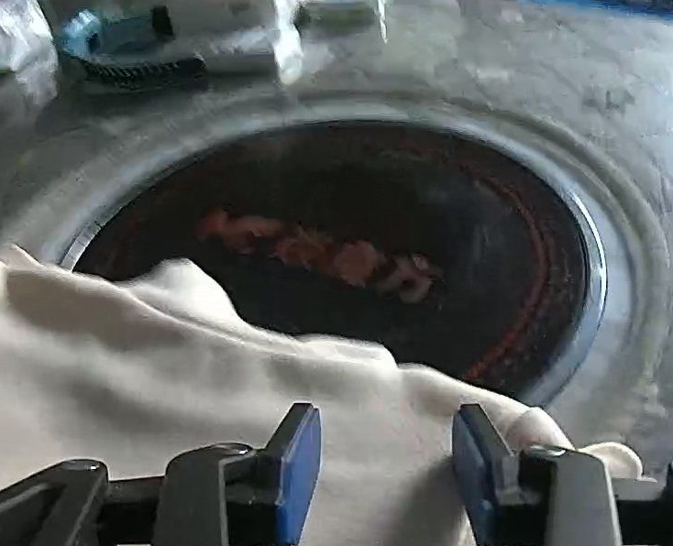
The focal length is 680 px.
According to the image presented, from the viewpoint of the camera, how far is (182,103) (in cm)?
42.0

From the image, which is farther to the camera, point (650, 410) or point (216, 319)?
point (216, 319)

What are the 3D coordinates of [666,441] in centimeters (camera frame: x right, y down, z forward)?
(10.1, 5.3, 18.9)

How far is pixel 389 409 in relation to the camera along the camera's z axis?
18.5cm

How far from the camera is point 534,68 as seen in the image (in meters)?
0.405

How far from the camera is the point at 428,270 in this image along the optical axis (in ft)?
0.883

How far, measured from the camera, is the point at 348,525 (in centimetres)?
14.3

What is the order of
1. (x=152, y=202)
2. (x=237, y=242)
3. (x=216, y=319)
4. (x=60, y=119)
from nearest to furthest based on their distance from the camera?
(x=216, y=319) → (x=237, y=242) → (x=152, y=202) → (x=60, y=119)

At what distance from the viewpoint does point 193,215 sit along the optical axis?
320 millimetres

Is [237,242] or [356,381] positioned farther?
[237,242]

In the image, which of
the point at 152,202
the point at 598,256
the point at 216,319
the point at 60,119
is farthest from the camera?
the point at 60,119

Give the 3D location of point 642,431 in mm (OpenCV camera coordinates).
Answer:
(95, 51, 194)

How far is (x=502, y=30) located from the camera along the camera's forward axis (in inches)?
18.10

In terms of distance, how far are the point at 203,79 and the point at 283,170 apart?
147mm

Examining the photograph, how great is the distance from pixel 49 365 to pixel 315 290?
0.106m

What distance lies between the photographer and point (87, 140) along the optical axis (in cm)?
39.9

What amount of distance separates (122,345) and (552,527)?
0.180 m

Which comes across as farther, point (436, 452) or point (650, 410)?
point (650, 410)

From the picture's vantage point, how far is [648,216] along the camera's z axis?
0.910 feet

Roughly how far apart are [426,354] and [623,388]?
0.226 ft

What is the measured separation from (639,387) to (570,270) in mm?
65

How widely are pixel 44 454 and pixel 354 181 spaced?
0.195 meters

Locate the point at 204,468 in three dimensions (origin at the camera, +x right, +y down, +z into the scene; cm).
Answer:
(-1.8, 2.7, 8.9)
